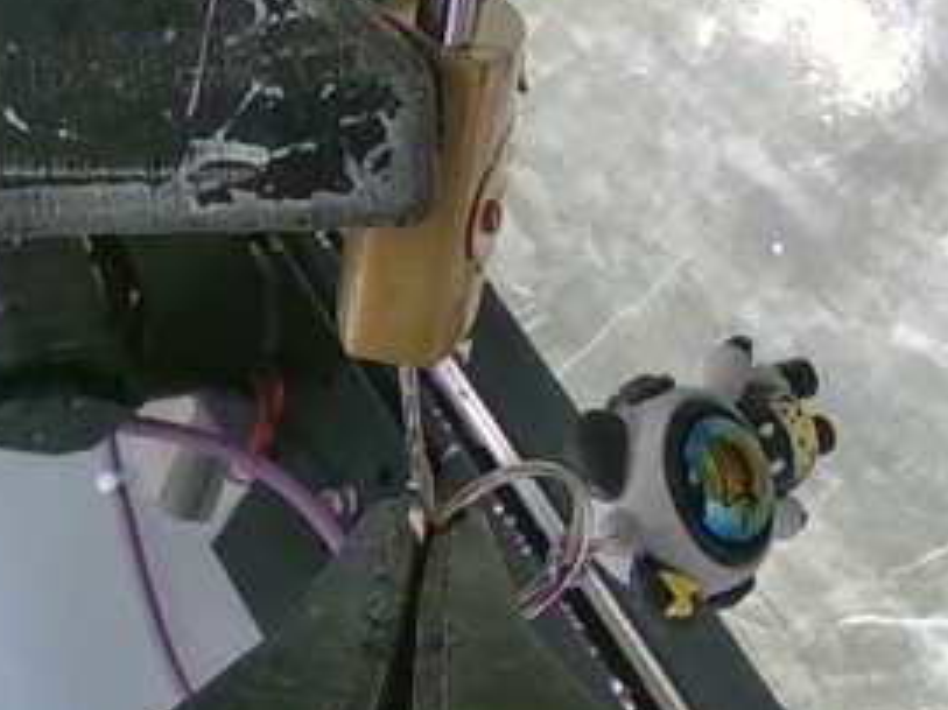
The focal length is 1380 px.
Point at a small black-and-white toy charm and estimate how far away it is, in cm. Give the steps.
Location: (697, 470)
Edges: (668, 377), (754, 580)
Size in pixels = √((754 − 668)² + (580 − 377)²) = 220 px
Physical size ≈ 2.8 cm
Depth = focal length × physical size ÷ size in pixels = 1380 × 2.8 ÷ 220 = 17.6 cm
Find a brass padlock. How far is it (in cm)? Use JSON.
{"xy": [407, 299], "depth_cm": 11.3}
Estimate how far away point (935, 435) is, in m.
0.335
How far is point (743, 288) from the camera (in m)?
0.366
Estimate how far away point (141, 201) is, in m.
0.103
